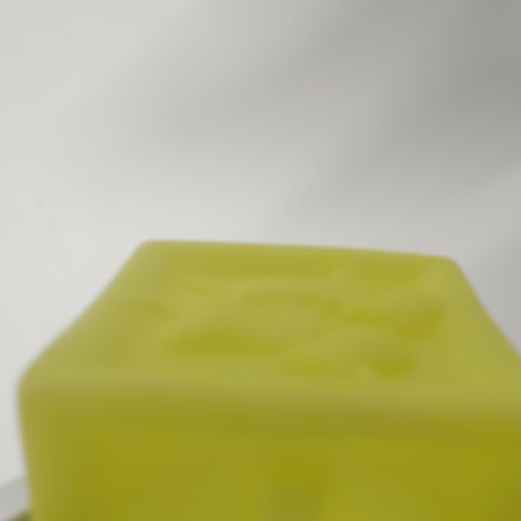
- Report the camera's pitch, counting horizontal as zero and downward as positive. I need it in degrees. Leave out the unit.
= 72
